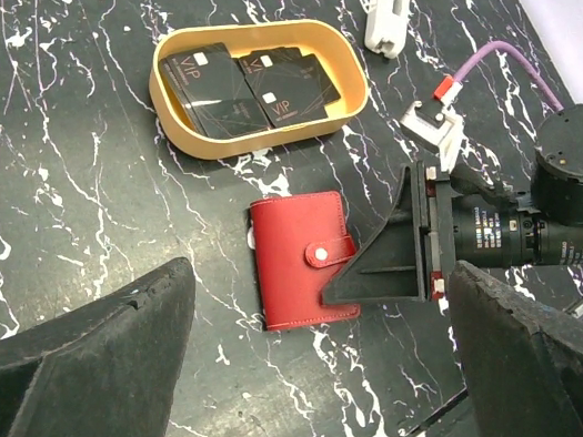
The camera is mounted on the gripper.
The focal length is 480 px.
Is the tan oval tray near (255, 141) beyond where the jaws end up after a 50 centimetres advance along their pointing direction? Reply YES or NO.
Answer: NO
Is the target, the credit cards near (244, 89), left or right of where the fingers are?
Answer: Left
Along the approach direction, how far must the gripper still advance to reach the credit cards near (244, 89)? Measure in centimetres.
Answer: 26.1 centimetres
